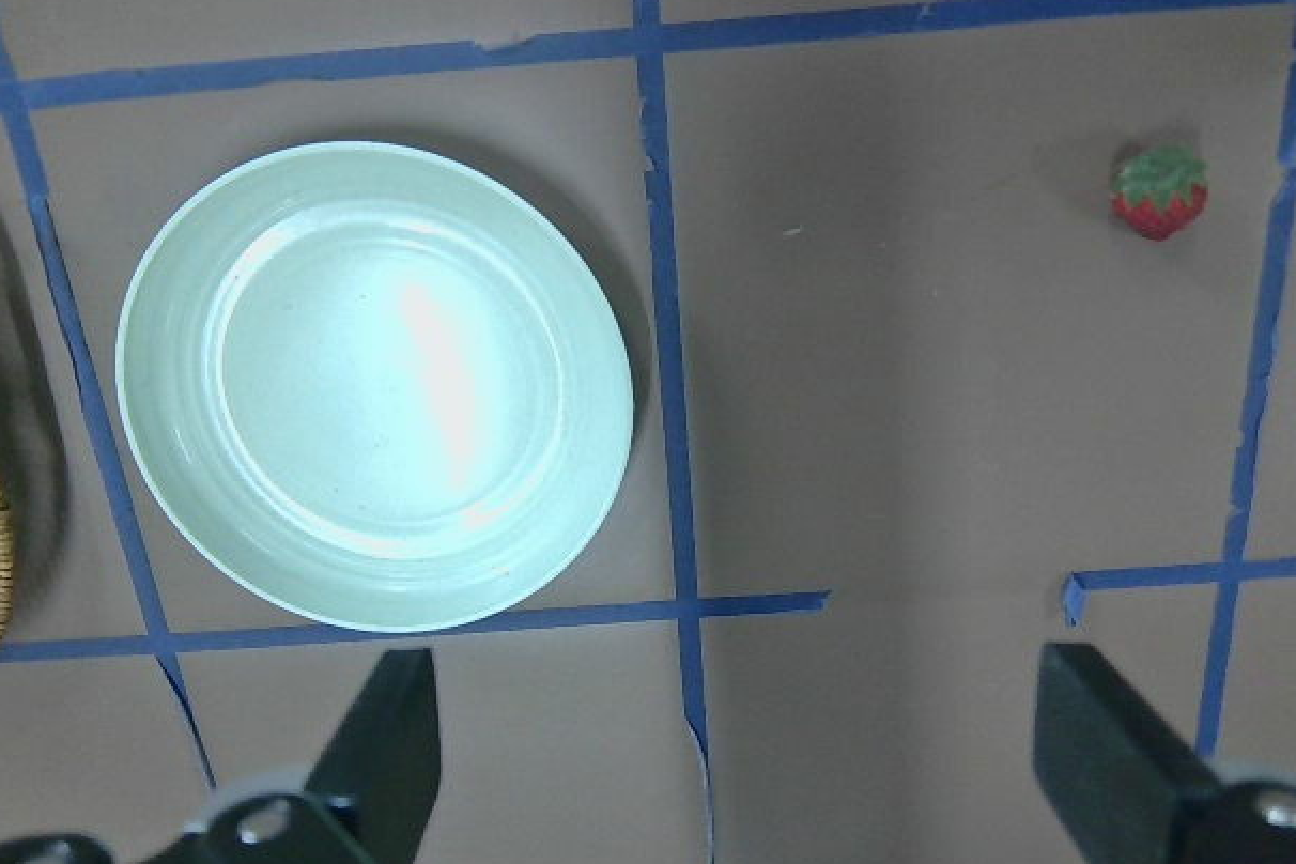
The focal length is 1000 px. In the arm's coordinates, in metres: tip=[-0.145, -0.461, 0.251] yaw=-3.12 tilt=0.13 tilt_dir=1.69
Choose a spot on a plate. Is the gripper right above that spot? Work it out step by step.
Plate: pixel (377, 381)
Going straight down, the gripper lands at: (696, 318)
Gap right in the image ≈ -0.128 m
Gap up in the image ≈ -0.022 m
Image right, in the arm's axes = (cos(yaw), sin(yaw)) = (cos(-3.12), sin(-3.12)) = (-1.000, -0.022)
Image up, in the arm's axes = (-sin(yaw), cos(yaw)) = (0.022, -1.000)
Move = gap right × image right + gap up × image up = -0.128 × (-1.000, -0.022) + (-0.022) × (0.022, -1.000) = (0.128, 0.025) m
New position = tip + move = (-0.145, -0.461) + (0.128, 0.025) = (-0.017, -0.436) m
Length of the move = √(0.128² + 0.025²) = 0.130 m
Lined up (within 0.02 m)? 0.130 ≥ 0.02, so no
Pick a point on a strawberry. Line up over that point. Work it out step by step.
Strawberry: pixel (1155, 184)
Going straight down, the gripper lands at: (696, 318)
Gap right in the image ≈ 0.162 m
Gap up in the image ≈ 0.053 m
Image right, in the arm's axes = (cos(yaw), sin(yaw)) = (cos(-3.12), sin(-3.12)) = (-1.000, -0.022)
Image up, in the arm's axes = (-sin(yaw), cos(yaw)) = (0.022, -1.000)
Move = gap right × image right + gap up × image up = 0.162 × (-1.000, -0.022) + 0.053 × (0.022, -1.000) = (-0.161, -0.057) m
New position = tip + move = (-0.145, -0.461) + (-0.161, -0.057) = (-0.306, -0.518) m
Length of the move = √((-0.161)² + (-0.057)²) = 0.171 m
Lined up to begin with (within 0.02 m)? 0.171 ≥ 0.02, so no
